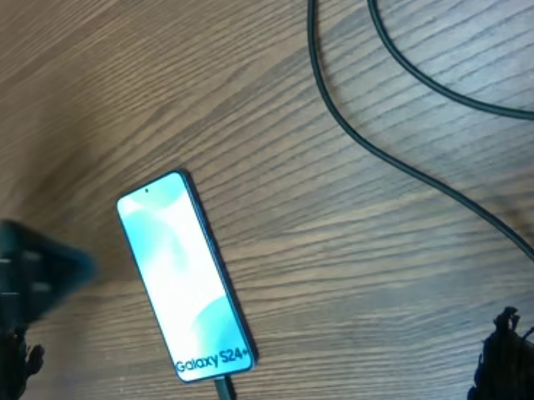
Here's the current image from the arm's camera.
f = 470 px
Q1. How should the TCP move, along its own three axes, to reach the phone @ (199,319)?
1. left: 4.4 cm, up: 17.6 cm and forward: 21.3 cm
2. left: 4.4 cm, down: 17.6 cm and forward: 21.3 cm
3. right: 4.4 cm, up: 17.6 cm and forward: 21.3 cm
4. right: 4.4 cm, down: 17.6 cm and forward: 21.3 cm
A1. 2.

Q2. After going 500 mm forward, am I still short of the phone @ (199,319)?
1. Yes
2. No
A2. 2.

